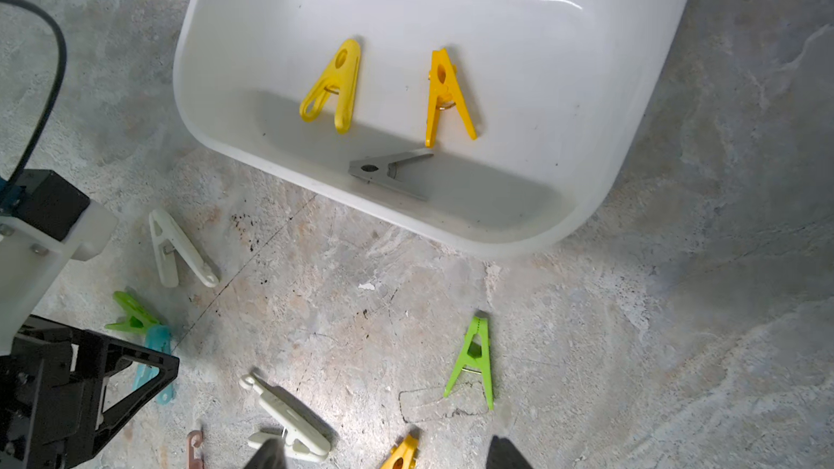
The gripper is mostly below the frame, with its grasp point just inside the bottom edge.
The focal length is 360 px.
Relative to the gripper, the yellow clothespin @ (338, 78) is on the left.
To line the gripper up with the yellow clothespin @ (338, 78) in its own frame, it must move 3.1 in up.
